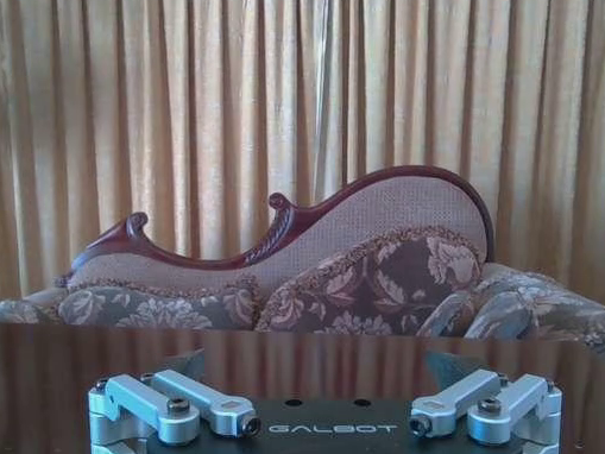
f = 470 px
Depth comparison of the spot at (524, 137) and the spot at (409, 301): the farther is the spot at (524, 137).
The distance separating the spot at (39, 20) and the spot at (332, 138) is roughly 1.57 meters.
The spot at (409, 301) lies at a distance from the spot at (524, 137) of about 1.27 meters.
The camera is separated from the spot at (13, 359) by 0.52 meters.
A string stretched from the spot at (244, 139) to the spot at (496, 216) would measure 1.30 meters.
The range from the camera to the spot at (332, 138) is 2.29 meters.
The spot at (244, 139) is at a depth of 2.32 meters.
